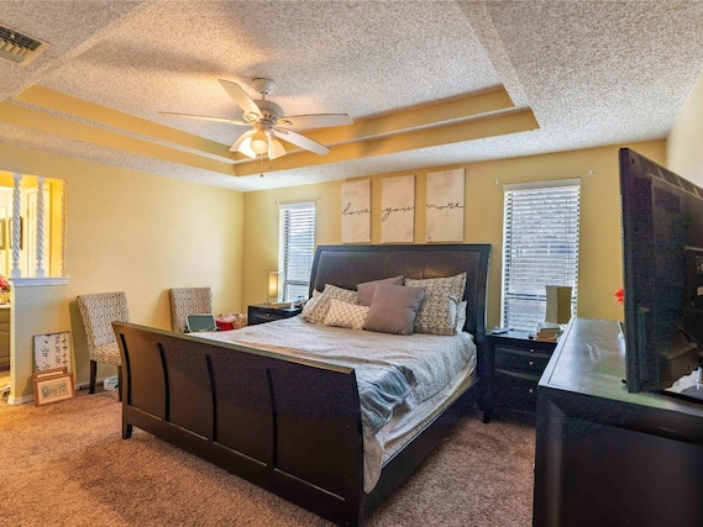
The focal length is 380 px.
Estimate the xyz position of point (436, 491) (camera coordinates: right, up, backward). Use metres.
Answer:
(0.51, -1.37, -2.27)

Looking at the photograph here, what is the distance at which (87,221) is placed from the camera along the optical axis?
13.3ft

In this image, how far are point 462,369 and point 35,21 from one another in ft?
11.2

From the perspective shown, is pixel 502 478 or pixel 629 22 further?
pixel 502 478

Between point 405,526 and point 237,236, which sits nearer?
point 405,526

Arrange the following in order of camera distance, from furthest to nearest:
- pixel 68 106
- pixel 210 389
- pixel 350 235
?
pixel 350 235 → pixel 68 106 → pixel 210 389

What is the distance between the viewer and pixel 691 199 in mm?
1114

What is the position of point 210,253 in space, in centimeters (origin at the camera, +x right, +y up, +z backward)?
(-198, 14, -532)

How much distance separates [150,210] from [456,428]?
4148 millimetres

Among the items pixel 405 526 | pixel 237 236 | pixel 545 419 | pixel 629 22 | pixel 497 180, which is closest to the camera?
pixel 545 419

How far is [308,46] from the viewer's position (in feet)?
7.53

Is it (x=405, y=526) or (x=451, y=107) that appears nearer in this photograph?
(x=405, y=526)

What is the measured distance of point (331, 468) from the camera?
1.86 m

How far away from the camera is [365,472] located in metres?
1.80

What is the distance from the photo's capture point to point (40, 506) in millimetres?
2093

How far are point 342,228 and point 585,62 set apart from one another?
3.15 meters

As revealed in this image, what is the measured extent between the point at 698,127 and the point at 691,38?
545 mm

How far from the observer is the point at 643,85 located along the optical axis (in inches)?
85.0

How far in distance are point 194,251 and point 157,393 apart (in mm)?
2766

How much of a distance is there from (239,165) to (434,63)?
3029 millimetres

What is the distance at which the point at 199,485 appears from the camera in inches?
90.3

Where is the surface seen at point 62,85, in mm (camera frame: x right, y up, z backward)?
(-2219, 1365, -2905)

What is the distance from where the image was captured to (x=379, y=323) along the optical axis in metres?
3.44
